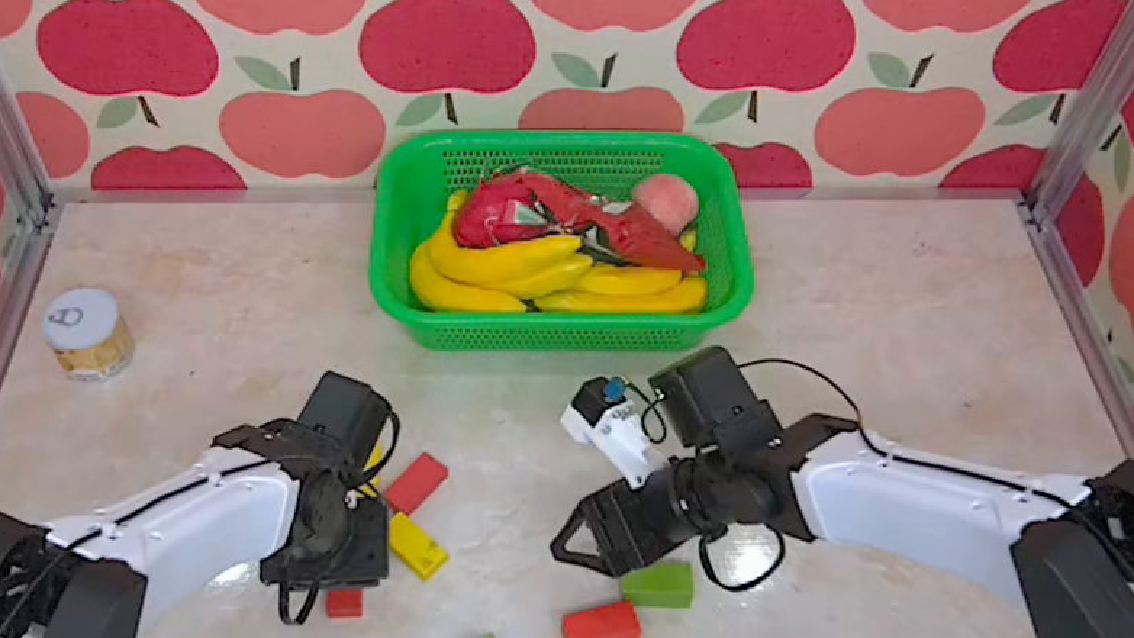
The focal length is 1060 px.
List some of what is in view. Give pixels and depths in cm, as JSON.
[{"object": "yellow banana bunch", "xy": [560, 276], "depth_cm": 104.9}, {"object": "pink peach toy", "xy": [675, 199], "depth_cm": 113.5}, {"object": "red snack packet", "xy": [502, 209], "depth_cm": 110.4}, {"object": "green plastic basket", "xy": [415, 173], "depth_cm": 115.3}]
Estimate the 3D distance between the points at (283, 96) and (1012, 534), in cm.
87.5
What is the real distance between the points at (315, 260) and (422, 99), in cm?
21.5
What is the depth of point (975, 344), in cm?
110.2
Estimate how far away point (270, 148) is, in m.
1.23
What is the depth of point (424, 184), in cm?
115.3
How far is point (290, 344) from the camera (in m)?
1.11
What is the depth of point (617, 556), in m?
0.83
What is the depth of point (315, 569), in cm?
81.3
